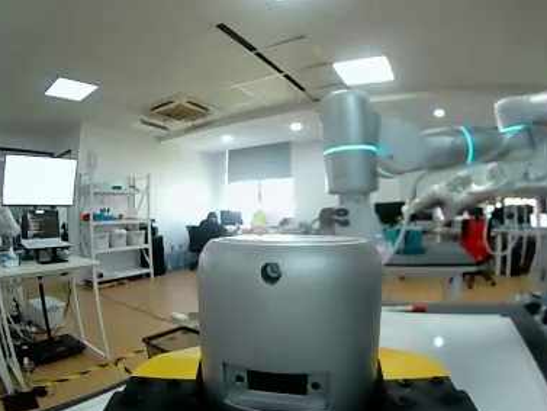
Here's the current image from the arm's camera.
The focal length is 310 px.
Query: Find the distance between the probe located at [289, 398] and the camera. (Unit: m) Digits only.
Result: 0.071
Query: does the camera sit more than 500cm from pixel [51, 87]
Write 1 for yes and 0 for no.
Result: 0
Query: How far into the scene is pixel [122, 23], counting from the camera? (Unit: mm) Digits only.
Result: 2076
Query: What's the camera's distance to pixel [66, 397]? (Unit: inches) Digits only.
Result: 48.2
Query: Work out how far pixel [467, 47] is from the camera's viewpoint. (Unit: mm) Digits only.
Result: 2302
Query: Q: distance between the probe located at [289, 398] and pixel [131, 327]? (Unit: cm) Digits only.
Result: 303.0
